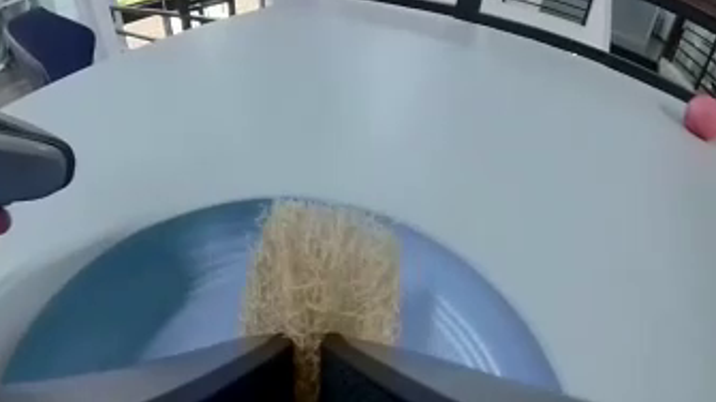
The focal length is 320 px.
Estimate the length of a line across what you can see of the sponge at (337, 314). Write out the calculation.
True size ≈ 6.1 cm
Edges: (242, 314), (398, 314)
Size in pixels = 398 − 242 = 156 px
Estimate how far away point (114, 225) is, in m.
0.230
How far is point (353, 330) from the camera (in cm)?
11.1
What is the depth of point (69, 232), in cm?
22.3
